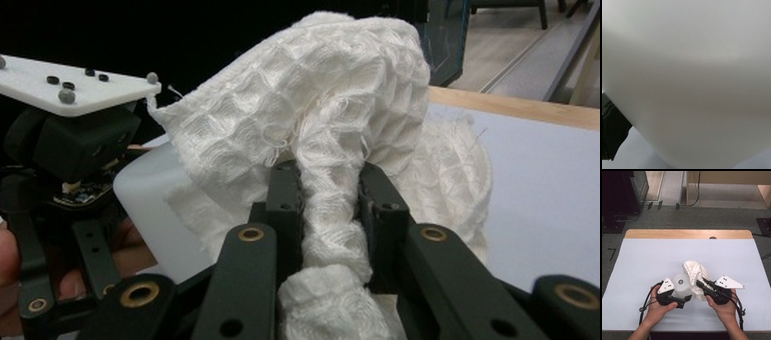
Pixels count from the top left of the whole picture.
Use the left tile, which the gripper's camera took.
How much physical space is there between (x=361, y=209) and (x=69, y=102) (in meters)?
0.122

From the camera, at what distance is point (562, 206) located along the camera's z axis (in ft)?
0.818

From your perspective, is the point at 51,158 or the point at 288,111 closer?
the point at 288,111

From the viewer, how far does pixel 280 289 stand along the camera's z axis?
0.071 metres

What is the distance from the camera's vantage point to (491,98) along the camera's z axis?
44.7 cm

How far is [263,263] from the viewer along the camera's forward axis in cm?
6.2

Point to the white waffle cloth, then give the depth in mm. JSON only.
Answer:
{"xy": [333, 91], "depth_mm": 99}

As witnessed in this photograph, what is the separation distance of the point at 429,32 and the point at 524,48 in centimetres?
122.0

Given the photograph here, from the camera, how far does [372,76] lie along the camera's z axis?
9.7 centimetres

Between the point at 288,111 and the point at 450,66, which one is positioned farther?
the point at 450,66

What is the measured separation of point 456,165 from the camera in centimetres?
13.2

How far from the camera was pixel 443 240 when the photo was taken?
0.069m

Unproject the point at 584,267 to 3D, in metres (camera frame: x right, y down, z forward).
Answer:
(0.193, 0.066, 0.205)

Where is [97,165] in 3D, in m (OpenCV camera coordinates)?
(-0.101, -0.003, 0.153)

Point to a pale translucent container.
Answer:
(152,206)

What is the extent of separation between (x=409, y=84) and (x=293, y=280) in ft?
0.258

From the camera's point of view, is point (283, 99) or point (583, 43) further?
point (583, 43)

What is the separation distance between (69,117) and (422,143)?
14.9 cm

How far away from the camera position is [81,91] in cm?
13.4
